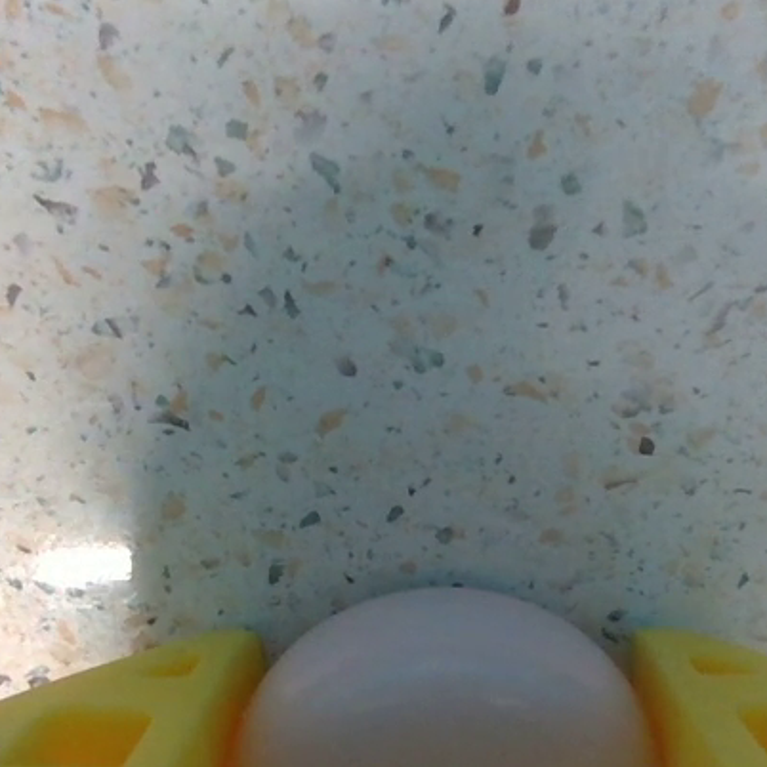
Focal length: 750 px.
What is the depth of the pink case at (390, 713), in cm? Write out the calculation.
Physical size: about 4.3 cm
Endpoints: (245, 713), (642, 713)
Size in pixels = 642 - 245 = 397 px
Depth = focal length * physical size / size in pixels = 750 * 4.3 / 397 = 8.1 cm
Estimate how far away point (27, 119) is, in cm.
7.6
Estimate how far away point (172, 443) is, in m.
0.085
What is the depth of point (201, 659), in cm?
8.1
